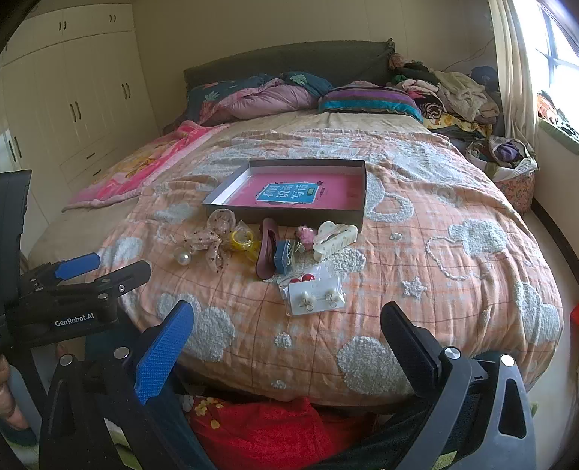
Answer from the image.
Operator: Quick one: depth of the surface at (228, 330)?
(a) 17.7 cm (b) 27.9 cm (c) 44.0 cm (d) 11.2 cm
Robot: b
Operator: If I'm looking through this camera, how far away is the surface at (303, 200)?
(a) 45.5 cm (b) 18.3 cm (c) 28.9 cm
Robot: a
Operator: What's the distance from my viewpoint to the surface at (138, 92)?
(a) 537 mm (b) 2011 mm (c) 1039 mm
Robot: b
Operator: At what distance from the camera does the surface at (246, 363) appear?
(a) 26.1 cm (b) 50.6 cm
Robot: a
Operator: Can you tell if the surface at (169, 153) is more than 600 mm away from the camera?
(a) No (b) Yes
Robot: b
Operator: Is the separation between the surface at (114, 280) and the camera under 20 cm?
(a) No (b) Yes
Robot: b
